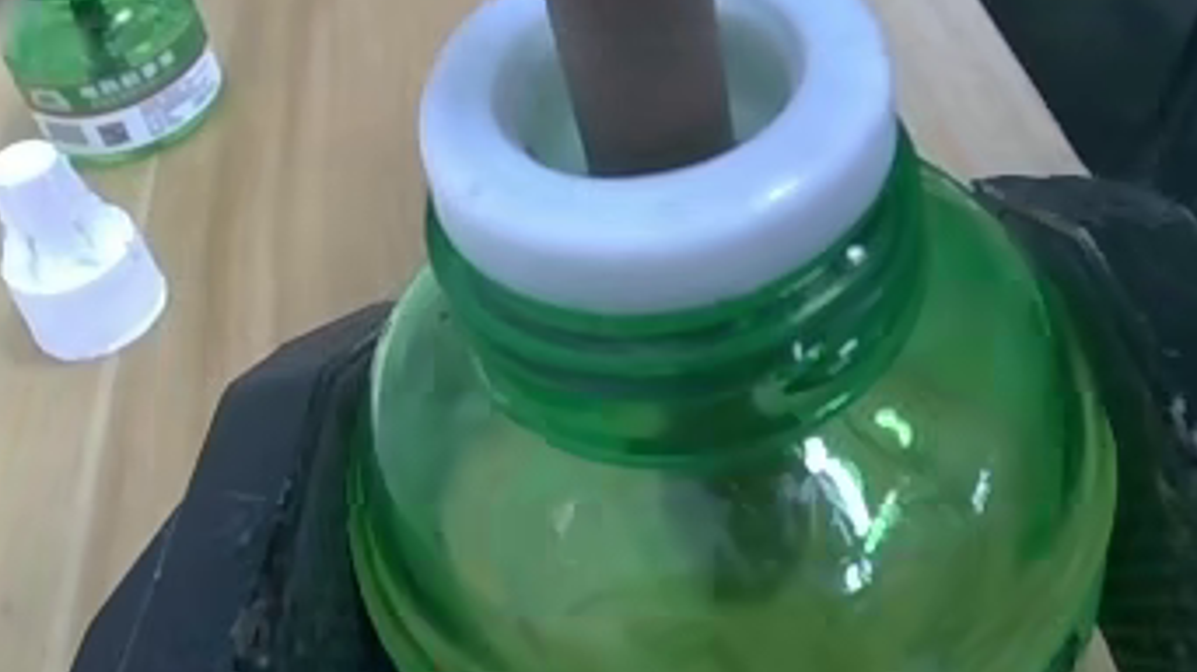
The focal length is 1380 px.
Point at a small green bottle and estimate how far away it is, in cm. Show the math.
Position in the image: (117, 68)
Endpoints: (20, 83), (194, 1)
Size in the image = sqrt((194 - 20)**2 + (83 - 1)**2) = 192 px
True size ~ 4.1 cm
Depth = focal length * true size / size in the image = 1380 * 4.1 / 192 = 29.5 cm
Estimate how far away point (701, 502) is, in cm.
6.9
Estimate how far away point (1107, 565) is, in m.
0.076
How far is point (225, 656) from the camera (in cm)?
6.4
